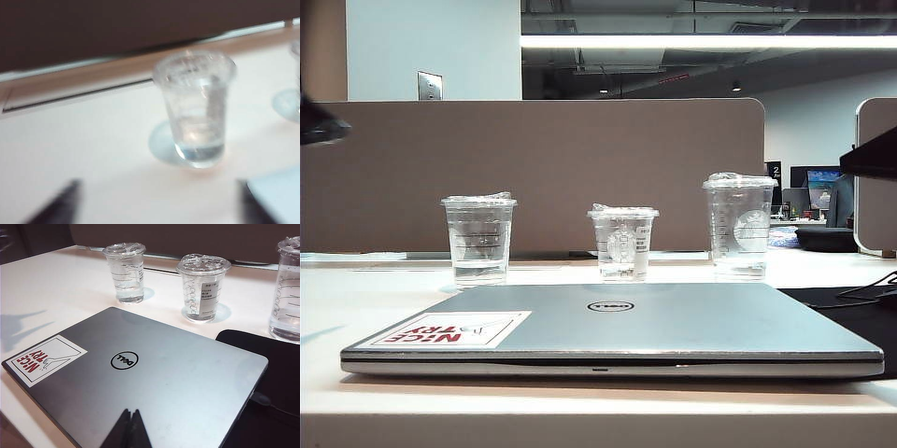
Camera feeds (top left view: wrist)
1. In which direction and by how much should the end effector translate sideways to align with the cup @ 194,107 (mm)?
19 mm to the right
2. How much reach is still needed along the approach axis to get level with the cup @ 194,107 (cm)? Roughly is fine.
roughly 18 cm
